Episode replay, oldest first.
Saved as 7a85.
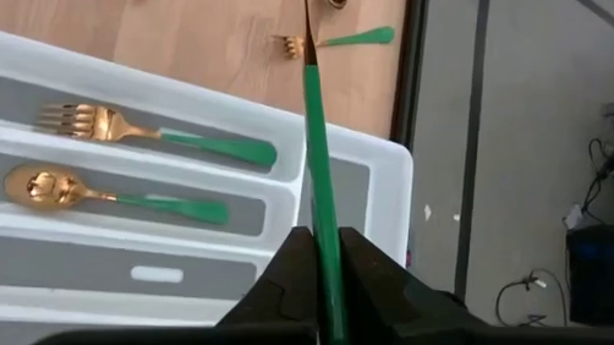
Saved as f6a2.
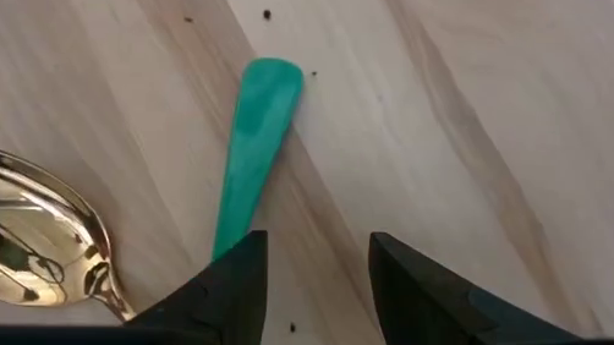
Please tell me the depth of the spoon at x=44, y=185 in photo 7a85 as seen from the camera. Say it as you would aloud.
Two hundred eighty-two millimetres.

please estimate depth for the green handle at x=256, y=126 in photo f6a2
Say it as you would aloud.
One hundred eleven millimetres.

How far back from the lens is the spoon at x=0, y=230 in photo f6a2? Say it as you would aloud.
One hundred two millimetres.

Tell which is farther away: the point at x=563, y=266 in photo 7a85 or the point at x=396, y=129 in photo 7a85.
The point at x=563, y=266 in photo 7a85.

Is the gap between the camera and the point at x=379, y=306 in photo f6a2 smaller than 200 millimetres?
Yes.

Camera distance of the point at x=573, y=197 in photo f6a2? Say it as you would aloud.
One hundred nine millimetres.

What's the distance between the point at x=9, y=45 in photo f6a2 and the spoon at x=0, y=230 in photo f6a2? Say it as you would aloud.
Sixty-five millimetres.

